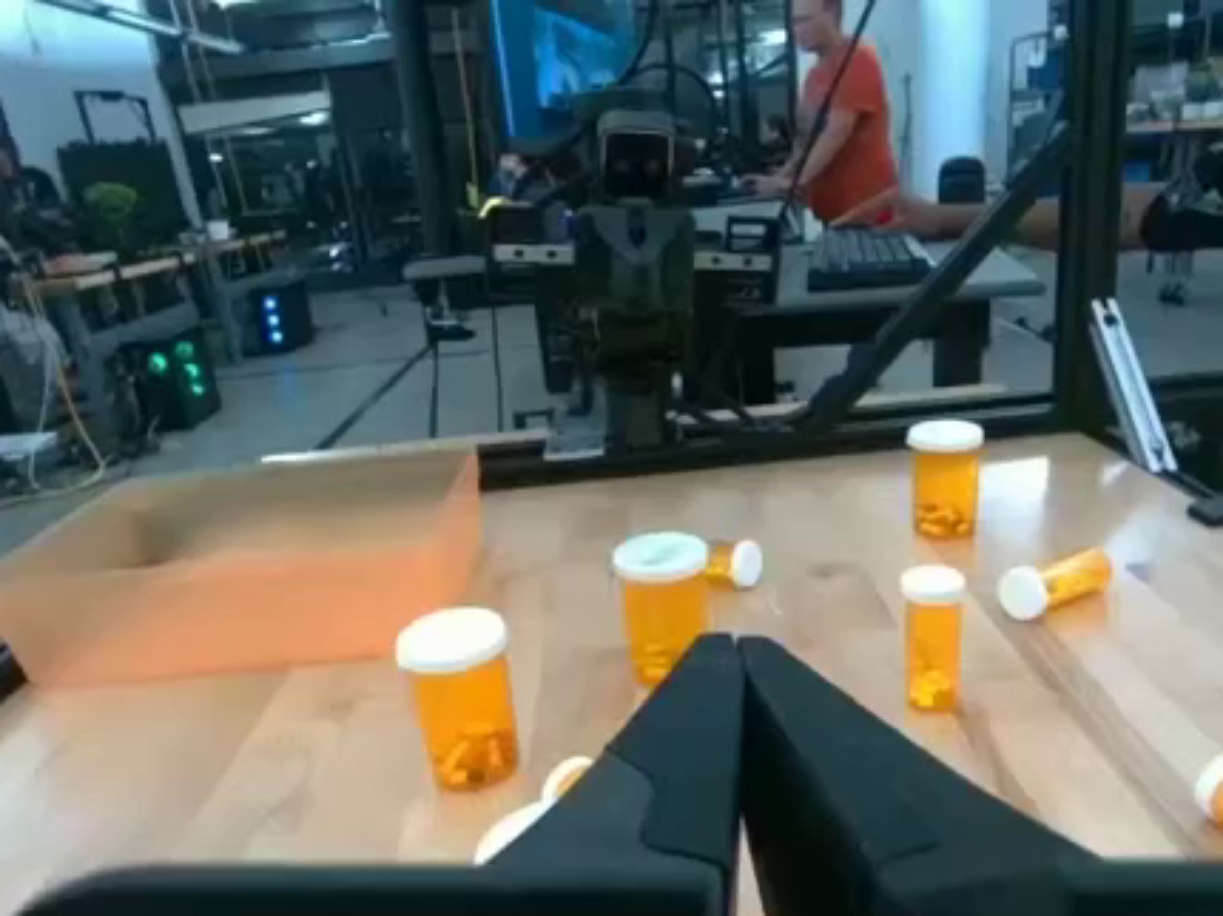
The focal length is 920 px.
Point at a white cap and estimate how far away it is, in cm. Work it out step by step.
Location: (456, 638)
Endpoints: (399, 640), (504, 640)
Size in the image = 504 - 399 = 105 px
True size ≈ 4.4 cm
Distance from the camera = focal length * true size / size in the image = 920 * 4.4 / 105 = 38.6 cm
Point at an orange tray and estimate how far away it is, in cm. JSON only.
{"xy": [265, 567], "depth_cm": 48.0}
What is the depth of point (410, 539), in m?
0.661
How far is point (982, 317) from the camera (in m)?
1.072
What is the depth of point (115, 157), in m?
4.584
